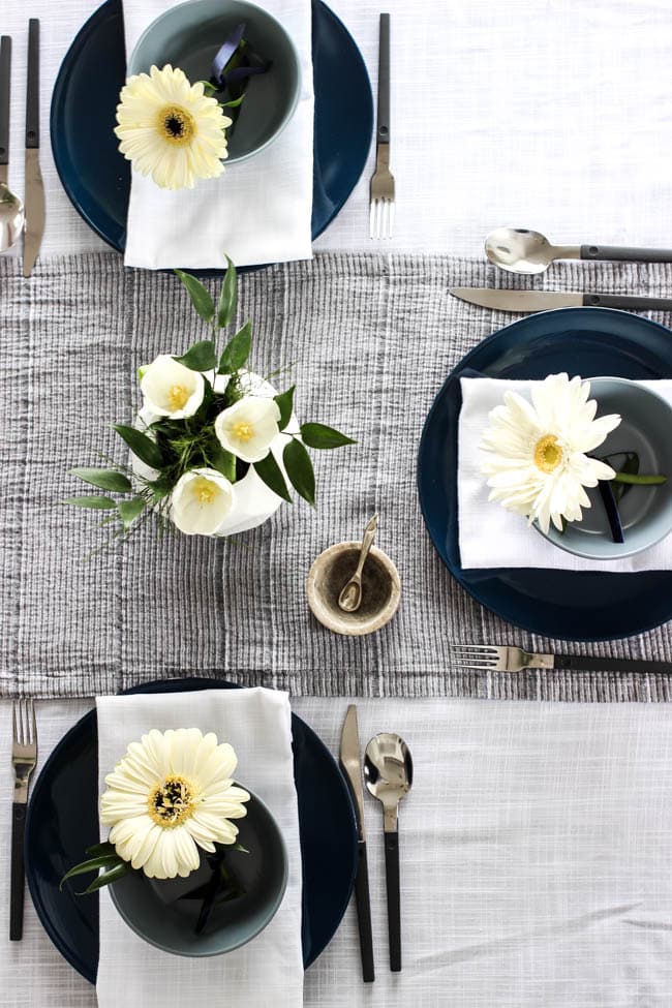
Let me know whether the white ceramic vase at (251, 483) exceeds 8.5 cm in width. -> Yes
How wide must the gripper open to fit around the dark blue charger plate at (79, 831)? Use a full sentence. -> Side to side, the width of the dark blue charger plate at (79, 831) is about 26.4 cm.
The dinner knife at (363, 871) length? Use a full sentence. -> The overall length of the dinner knife at (363, 871) works out to 22.7 cm.
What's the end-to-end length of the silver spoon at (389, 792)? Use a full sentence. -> Measured along its longest side, the silver spoon at (389, 792) is about 19.6 cm.
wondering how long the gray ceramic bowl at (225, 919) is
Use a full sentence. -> Measured along its longest side, the gray ceramic bowl at (225, 919) is about 12.9 cm.
